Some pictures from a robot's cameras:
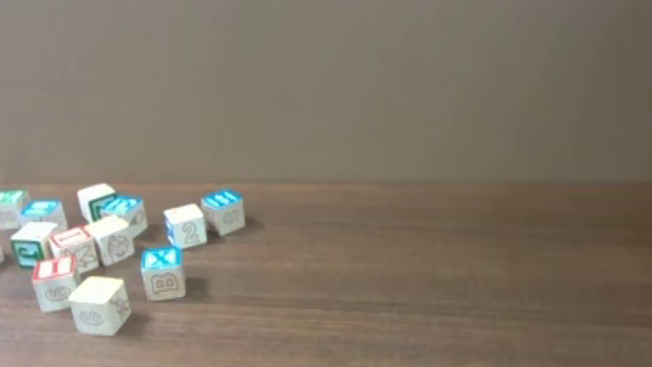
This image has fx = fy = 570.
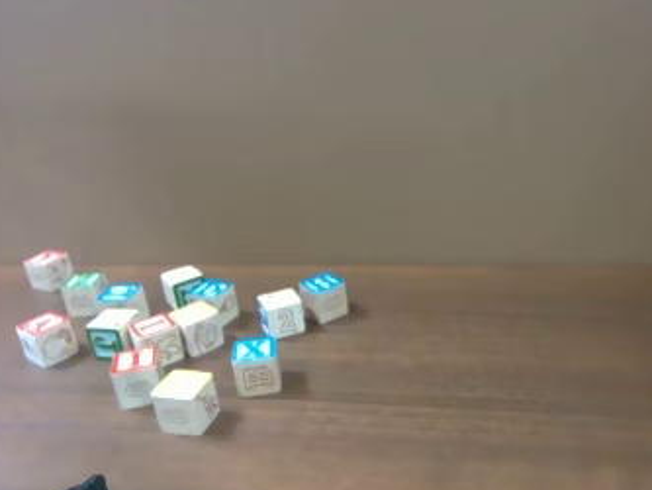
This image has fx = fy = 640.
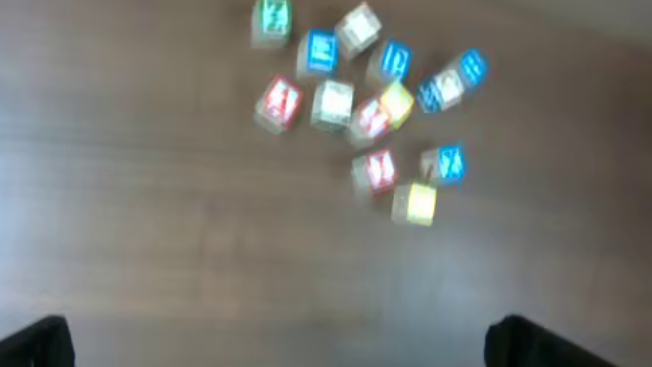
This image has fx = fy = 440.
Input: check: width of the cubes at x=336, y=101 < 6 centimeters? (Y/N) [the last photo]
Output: Y.
